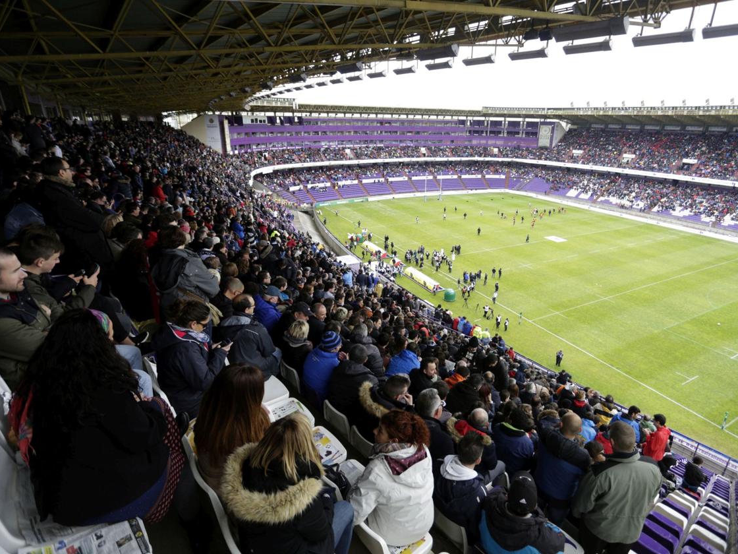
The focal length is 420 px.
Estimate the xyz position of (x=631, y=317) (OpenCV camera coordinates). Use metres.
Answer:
(14.33, 2.22, 22.69)

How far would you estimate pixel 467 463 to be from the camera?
11.4ft

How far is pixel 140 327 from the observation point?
4.77 metres

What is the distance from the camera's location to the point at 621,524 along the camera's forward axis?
3763mm

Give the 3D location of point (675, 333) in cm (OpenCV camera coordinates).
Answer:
(1550, 285, 2099)

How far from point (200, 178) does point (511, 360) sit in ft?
57.3

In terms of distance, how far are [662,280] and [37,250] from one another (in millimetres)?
33350

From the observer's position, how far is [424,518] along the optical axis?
3086 mm

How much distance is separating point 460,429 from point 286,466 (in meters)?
2.56

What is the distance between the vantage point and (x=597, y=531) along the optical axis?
389 centimetres

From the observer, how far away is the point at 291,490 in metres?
2.14

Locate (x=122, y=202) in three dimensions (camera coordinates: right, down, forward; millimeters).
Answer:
(-5097, -1533, 8713)

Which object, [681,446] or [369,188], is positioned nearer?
[681,446]

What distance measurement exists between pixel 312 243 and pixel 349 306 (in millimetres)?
17041

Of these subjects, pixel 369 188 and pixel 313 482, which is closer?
pixel 313 482

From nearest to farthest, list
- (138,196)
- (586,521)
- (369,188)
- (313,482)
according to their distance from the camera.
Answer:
(313,482) < (586,521) < (138,196) < (369,188)

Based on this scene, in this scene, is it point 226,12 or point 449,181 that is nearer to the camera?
point 226,12

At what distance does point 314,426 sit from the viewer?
14.7 ft

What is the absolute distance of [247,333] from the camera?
4324 mm

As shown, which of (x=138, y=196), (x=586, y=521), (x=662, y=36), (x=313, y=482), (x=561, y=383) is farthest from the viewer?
(x=561, y=383)

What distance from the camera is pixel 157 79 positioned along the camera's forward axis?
57.2ft

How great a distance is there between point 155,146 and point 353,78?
14.6m

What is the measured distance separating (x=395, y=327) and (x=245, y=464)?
7462 mm
